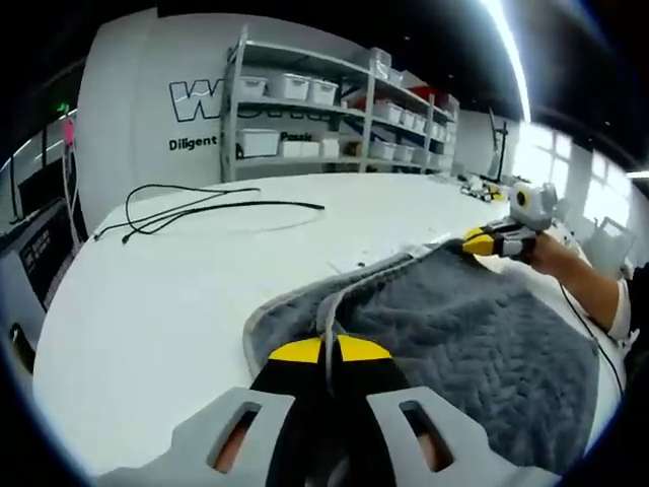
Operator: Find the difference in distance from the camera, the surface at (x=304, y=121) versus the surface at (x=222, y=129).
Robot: That's about 0.53 metres.
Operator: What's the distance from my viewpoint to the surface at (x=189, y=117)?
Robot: Close to 1.58 metres.
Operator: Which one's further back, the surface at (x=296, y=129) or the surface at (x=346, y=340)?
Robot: Looks like the surface at (x=296, y=129).
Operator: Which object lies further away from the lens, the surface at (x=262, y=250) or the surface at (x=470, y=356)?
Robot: The surface at (x=262, y=250) is the farther one.
